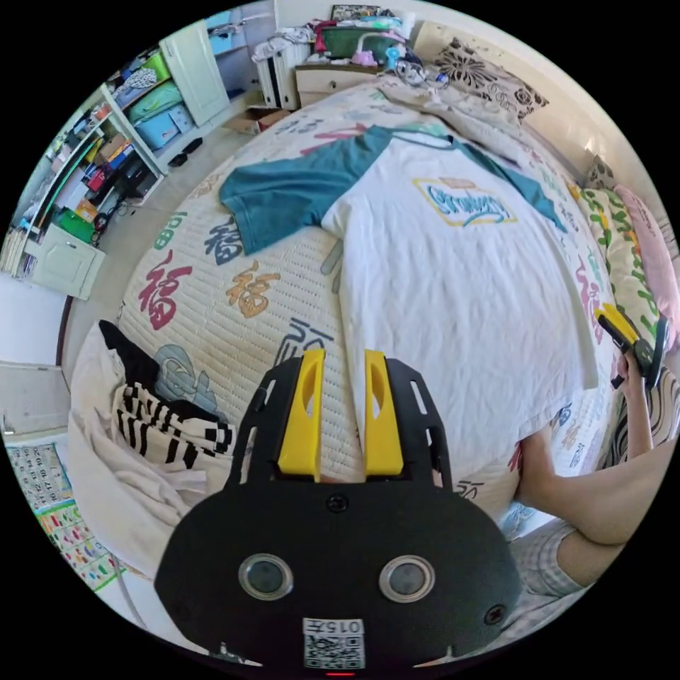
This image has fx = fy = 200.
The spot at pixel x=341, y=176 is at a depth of 0.209m.
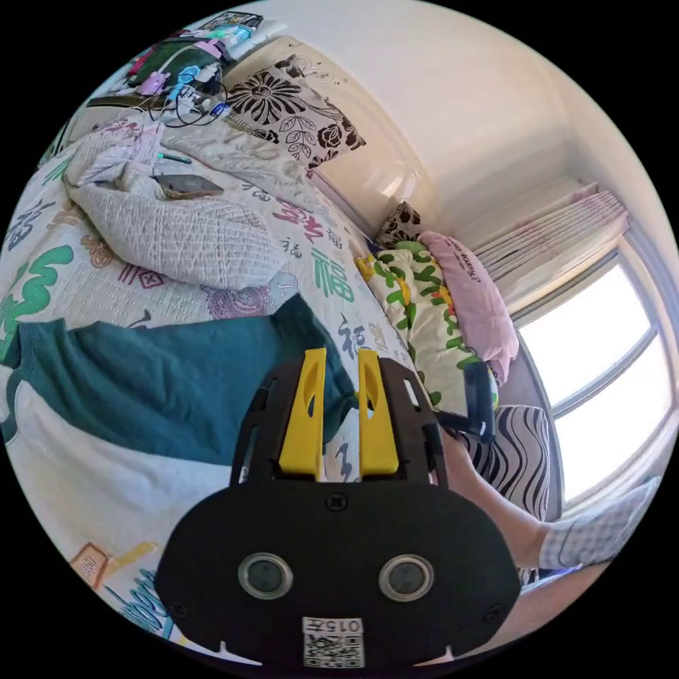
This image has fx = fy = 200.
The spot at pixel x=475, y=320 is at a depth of 0.685m.
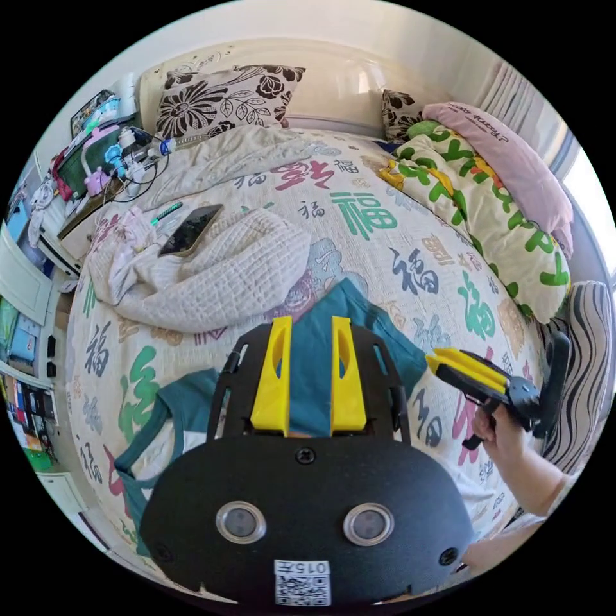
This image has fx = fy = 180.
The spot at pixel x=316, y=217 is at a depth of 0.312m.
